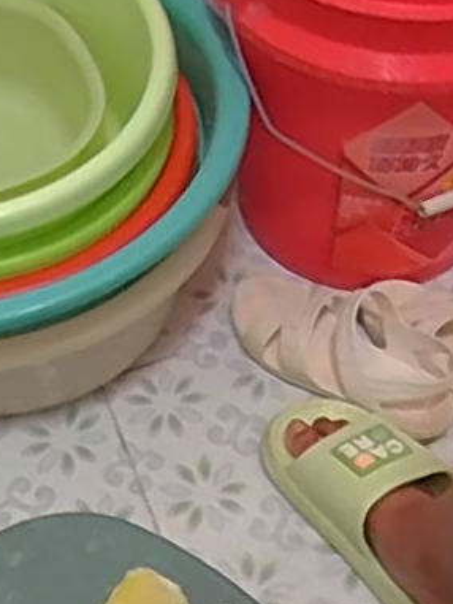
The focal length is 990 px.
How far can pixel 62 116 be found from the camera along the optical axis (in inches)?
38.07

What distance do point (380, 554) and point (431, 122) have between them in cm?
36.0

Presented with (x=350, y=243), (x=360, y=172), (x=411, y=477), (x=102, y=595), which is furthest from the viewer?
(x=350, y=243)

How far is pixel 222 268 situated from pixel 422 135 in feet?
0.968

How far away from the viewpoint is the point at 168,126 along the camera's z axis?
87.0 cm

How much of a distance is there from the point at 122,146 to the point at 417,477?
0.361 meters

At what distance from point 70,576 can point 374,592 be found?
0.359m

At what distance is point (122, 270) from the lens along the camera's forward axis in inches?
30.48

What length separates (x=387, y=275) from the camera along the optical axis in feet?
3.298

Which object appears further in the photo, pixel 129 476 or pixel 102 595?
pixel 129 476

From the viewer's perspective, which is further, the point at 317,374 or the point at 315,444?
the point at 317,374

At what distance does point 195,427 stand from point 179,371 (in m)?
0.067

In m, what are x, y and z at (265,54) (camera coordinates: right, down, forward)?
(0.032, -0.202, 0.824)

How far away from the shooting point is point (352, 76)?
786 mm

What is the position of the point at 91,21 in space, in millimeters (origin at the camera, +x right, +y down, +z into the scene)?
(-122, -254, 925)

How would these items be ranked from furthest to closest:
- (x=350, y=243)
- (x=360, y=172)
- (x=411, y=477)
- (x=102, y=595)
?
(x=350, y=243) > (x=360, y=172) > (x=411, y=477) > (x=102, y=595)

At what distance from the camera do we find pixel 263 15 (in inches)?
31.39

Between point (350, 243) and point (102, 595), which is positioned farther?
point (350, 243)

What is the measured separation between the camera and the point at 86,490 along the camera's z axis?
88.0 cm

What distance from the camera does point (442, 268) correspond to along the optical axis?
1046 millimetres

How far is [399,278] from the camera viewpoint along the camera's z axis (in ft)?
3.320

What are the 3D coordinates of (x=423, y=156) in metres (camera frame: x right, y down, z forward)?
(0.171, -0.126, 0.859)

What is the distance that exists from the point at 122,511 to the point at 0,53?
1.419 ft
